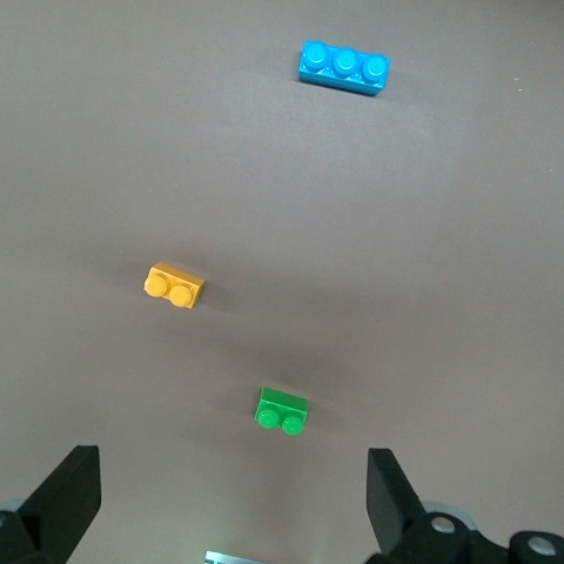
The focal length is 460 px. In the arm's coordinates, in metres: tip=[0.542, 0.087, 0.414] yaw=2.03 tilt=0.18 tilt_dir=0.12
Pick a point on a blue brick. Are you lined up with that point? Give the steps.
Blue brick: pixel (340, 67)
Where the gripper would land: (275, 251)
Gap right in the image ≈ 0.072 m
Gap up in the image ≈ 0.203 m
Image right, in the arm's axes = (cos(yaw), sin(yaw)) = (cos(2.03), sin(2.03)) = (-0.443, 0.896)
Image up, in the arm's axes = (-sin(yaw), cos(yaw)) = (-0.896, -0.443)
Move = gap right * image right + gap up * image up = 0.072 * (-0.443, 0.896) + 0.203 * (-0.896, -0.443) = (-0.214, -0.025) m
Goal = tip + move = (0.542, 0.087) + (-0.214, -0.025) = (0.328, 0.062) m
Length of the move = sqrt((-0.214)^2 + (-0.025)^2) = 0.215 m
Lined up (within 0.02 m)? 0.215 >= 0.02, so no
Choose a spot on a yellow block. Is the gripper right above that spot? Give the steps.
Yellow block: pixel (168, 282)
Where the gripper would land: (275, 251)
Gap right in the image ≈ -0.128 m
Gap up in the image ≈ -0.028 m
Image right, in the arm's axes = (cos(yaw), sin(yaw)) = (cos(2.03), sin(2.03)) = (-0.443, 0.896)
Image up, in the arm's axes = (-sin(yaw), cos(yaw)) = (-0.896, -0.443)
Move = gap right * image right + gap up * image up = -0.128 * (-0.443, 0.896) + (-0.028) * (-0.896, -0.443) = (0.082, -0.102) m
Goal = tip + move = (0.542, 0.087) + (0.082, -0.102) = (0.624, -0.015) m
Length of the move = sqrt(0.082^2 + (-0.102)^2) = 0.131 m
Lined up (within 0.02 m)? 0.131 >= 0.02, so no
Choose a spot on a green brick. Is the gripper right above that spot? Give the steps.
Green brick: pixel (282, 410)
Where the gripper would land: (275, 251)
Gap right in the image ≈ 0.007 m
Gap up in the image ≈ -0.198 m
Image right, in the arm's axes = (cos(yaw), sin(yaw)) = (cos(2.03), sin(2.03)) = (-0.443, 0.896)
Image up, in the arm's axes = (-sin(yaw), cos(yaw)) = (-0.896, -0.443)
Move = gap right * image right + gap up * image up = 0.007 * (-0.443, 0.896) + (-0.198) * (-0.896, -0.443) = (0.174, 0.094) m
Goal = tip + move = (0.542, 0.087) + (0.174, 0.094) = (0.716, 0.181) m
Length of the move = sqrt(0.174^2 + 0.094^2) = 0.198 m
Lined up (within 0.02 m)? 0.198 >= 0.02, so no
